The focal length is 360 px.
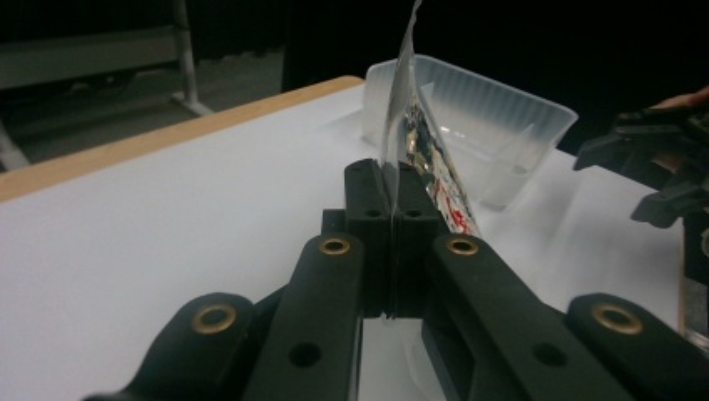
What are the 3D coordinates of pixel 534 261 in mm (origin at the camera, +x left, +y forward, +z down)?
(-177, 356, 60)

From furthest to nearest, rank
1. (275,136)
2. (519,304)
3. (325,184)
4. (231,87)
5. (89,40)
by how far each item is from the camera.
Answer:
(231,87)
(89,40)
(275,136)
(325,184)
(519,304)

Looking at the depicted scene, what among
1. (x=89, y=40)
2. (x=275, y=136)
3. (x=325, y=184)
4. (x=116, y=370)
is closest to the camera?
(x=116, y=370)

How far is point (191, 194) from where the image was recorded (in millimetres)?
355

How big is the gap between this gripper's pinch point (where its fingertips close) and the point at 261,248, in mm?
228

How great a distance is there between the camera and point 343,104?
581 mm

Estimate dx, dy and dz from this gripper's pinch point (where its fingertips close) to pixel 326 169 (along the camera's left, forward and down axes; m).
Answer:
(0.037, 0.319, -0.032)

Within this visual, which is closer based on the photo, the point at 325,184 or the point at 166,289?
the point at 166,289

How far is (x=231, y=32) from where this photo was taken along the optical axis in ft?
7.468

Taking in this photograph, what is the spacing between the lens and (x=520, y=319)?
0.057 metres

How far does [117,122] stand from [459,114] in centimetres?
166.4

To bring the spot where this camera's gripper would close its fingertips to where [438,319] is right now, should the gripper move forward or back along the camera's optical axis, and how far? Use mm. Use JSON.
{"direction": "back", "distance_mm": 27}

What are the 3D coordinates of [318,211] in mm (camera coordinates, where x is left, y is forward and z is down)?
(36, 365, 11)

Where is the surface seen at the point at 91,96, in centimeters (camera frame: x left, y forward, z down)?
(130.2, 177.8, -51.8)

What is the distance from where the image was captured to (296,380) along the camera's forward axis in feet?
0.155

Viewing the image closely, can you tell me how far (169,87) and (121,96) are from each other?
0.792 ft

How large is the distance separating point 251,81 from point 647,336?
2321 millimetres

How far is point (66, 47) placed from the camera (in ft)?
4.362

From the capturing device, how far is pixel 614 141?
11.62 inches

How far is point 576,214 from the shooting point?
17.05 inches

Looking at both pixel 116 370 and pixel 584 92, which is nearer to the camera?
pixel 116 370

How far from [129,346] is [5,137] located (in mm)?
1589

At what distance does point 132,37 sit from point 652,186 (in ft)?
5.771

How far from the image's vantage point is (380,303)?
9.1cm

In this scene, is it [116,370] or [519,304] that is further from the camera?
[116,370]

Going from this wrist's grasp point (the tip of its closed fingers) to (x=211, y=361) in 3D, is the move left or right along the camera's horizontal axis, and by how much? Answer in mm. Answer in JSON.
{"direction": "left", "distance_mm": 25}

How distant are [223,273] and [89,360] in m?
0.097
